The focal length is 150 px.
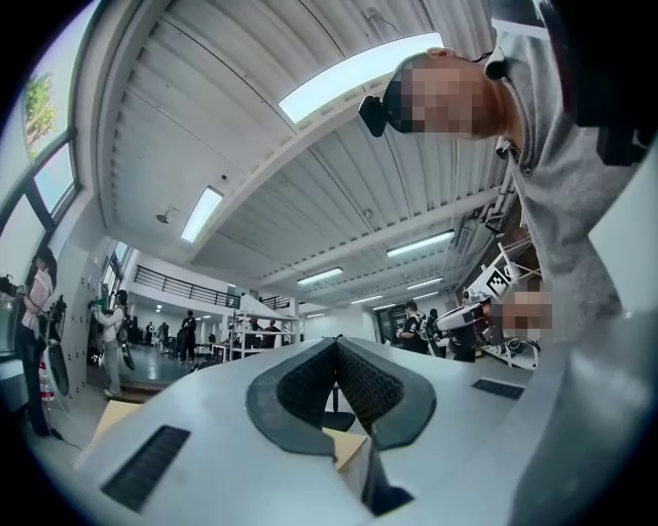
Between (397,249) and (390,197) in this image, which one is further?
(397,249)

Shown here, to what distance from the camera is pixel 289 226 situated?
2.343 meters

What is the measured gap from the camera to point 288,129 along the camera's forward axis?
1133mm

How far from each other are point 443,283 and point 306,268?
444.2 centimetres

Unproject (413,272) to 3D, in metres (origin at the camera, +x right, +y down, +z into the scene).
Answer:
(2.423, 0.328, 4.359)

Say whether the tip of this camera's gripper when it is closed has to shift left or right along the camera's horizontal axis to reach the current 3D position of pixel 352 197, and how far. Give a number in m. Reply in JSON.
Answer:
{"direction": "right", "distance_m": 0.241}

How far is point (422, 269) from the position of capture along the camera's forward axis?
424.4 cm

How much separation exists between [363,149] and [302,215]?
1.186m

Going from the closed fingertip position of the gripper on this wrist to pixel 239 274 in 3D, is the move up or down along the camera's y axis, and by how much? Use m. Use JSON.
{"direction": "down", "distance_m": 0.281}

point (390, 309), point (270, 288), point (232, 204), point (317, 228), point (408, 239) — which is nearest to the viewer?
point (232, 204)

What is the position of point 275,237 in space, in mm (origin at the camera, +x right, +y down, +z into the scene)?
(-996, -413, 2542)

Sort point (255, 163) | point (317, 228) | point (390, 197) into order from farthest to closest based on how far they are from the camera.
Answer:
point (317, 228), point (390, 197), point (255, 163)

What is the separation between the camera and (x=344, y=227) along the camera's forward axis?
2.489 metres

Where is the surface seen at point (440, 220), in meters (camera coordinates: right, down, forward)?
(1.767, -0.687, 2.217)

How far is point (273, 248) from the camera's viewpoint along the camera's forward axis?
110.99 inches

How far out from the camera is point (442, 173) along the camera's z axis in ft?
5.258

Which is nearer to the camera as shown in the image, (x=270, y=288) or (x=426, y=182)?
(x=426, y=182)

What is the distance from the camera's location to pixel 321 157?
143.6 centimetres

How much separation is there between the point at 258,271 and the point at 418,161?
12.547 ft

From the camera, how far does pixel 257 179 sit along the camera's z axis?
136.9 centimetres

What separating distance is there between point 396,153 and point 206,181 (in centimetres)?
219.2

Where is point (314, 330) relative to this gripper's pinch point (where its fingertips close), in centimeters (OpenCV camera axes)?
(-63.9, 220.6, 473.0)

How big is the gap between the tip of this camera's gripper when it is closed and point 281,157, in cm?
156.7

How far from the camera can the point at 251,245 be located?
2.647 metres

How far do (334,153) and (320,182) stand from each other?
38.6cm

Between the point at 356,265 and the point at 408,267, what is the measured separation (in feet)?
5.031

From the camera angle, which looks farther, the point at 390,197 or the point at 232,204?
the point at 390,197
